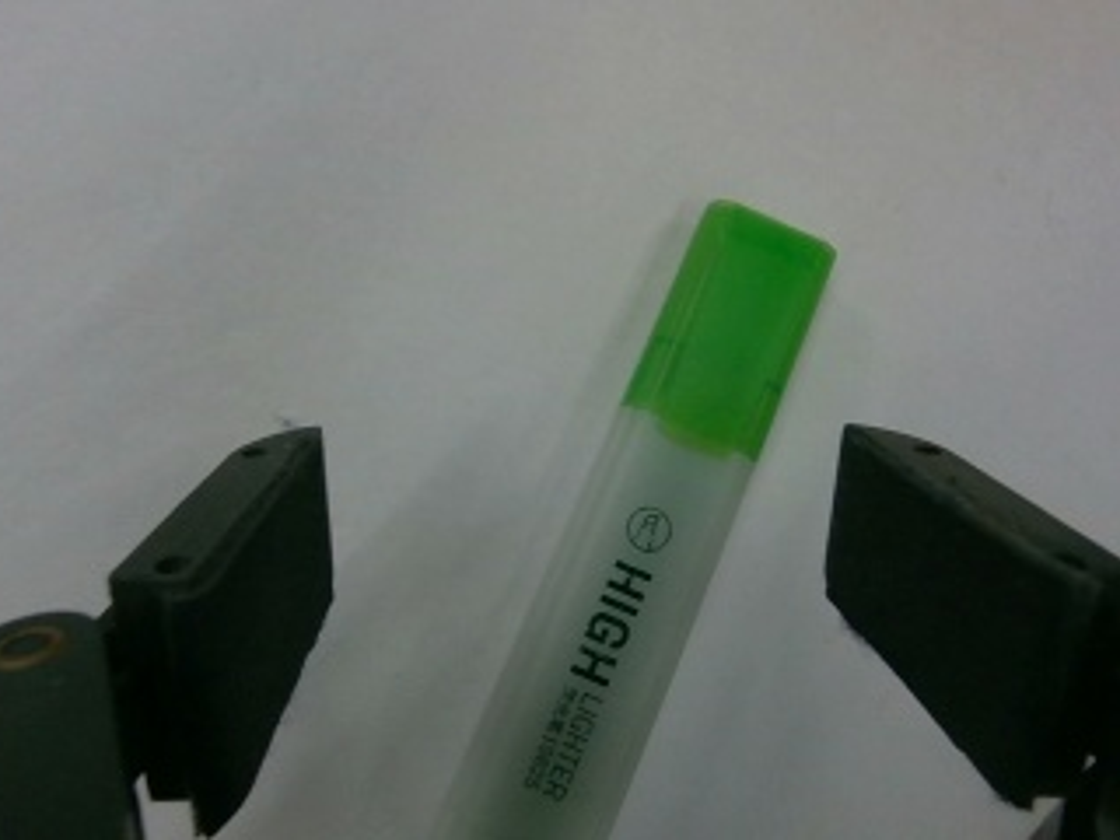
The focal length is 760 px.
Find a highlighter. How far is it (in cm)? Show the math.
Pixel: (603, 614)
Opposite edges: (574, 515), (714, 569)
Size in pixels = √((714 - 574)² + (569 - 515)²) = 150 px
True size ≈ 2.6 cm
Distance from the camera = focal length × true size / size in pixels = 760 × 2.6 / 150 = 13.2 cm
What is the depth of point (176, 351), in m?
0.137
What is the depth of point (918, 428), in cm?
13.8
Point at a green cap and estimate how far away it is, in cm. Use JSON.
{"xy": [729, 323], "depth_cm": 13.0}
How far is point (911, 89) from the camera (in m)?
0.147
